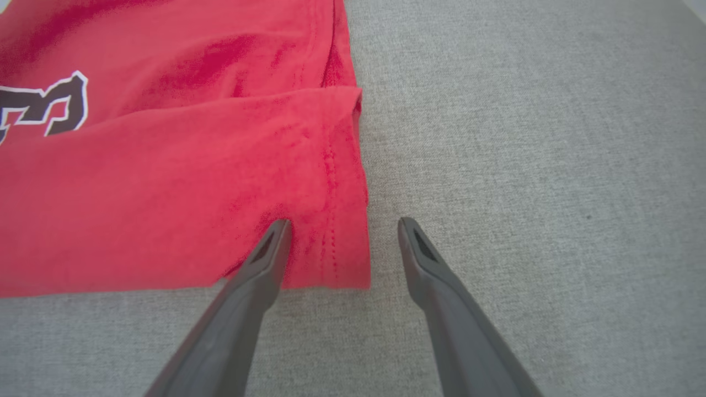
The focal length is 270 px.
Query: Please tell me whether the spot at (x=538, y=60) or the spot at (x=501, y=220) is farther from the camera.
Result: I think the spot at (x=538, y=60).
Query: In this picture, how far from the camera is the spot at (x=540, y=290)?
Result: Close to 11.4 centimetres.
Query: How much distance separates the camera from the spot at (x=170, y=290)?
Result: Close to 11.9 centimetres.
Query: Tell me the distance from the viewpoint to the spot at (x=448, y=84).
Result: About 14.6 centimetres from the camera.
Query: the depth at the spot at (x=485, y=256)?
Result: I'd say 11.8 centimetres.
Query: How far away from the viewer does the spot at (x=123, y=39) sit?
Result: Maybe 16.7 centimetres.
